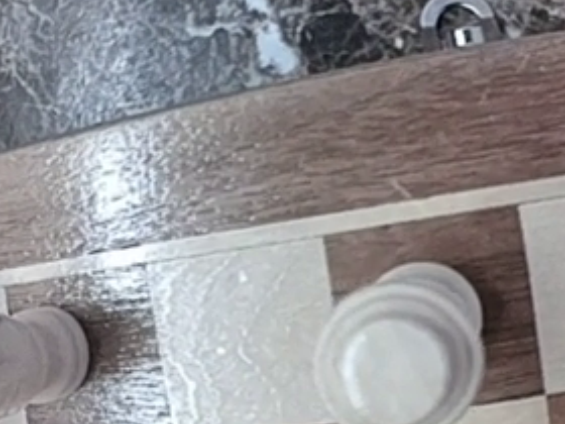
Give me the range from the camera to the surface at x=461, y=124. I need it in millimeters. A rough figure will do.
103

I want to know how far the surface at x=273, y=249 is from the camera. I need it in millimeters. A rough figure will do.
110

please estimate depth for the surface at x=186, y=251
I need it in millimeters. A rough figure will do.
113

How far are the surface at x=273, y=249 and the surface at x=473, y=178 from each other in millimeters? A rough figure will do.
33

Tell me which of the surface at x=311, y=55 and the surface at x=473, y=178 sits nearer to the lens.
surface at x=473, y=178

